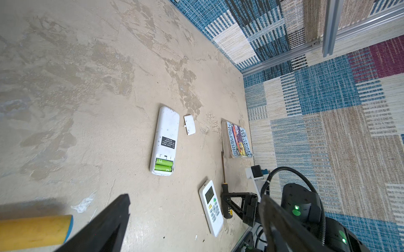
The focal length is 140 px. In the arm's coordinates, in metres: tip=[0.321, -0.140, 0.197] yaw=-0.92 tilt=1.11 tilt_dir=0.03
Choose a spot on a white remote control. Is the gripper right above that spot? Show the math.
White remote control: at (164, 140)
Going straight down, the gripper lands at: (95, 189)
Offset right in the picture ≈ 0.102 m
Offset up in the picture ≈ 0.081 m
Picture right, in the arm's axes = (cos(yaw), sin(yaw)) = (cos(-0.92), sin(-0.92)) = (0.606, -0.796)
Picture up, in the arm's axes = (-sin(yaw), cos(yaw)) = (0.796, 0.606)
Move = offset right · picture right + offset up · picture up = 0.102 · (0.606, -0.796) + 0.081 · (0.796, 0.606) = (0.126, -0.032) m
Target = tip + move = (0.321, -0.140) + (0.126, -0.032) = (0.447, -0.172) m
Distance to move = √(0.126² + (-0.032)²) = 0.130 m
Lined up (within 0.02 m)? 0.130 ≥ 0.02, so no
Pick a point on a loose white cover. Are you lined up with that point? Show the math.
Loose white cover: at (189, 124)
Going straight down, the gripper lands at: (95, 189)
Offset right in the picture ≈ 0.190 m
Offset up in the picture ≈ 0.139 m
Picture right, in the arm's axes = (cos(yaw), sin(yaw)) = (cos(-0.92), sin(-0.92)) = (0.606, -0.796)
Picture up, in the arm's axes = (-sin(yaw), cos(yaw)) = (0.796, 0.606)
Move = offset right · picture right + offset up · picture up = 0.190 · (0.606, -0.796) + 0.139 · (0.796, 0.606) = (0.226, -0.067) m
Target = tip + move = (0.321, -0.140) + (0.226, -0.067) = (0.547, -0.207) m
Distance to move = √(0.226² + (-0.067)²) = 0.236 m
Lined up (within 0.02 m)? 0.236 ≥ 0.02, so no
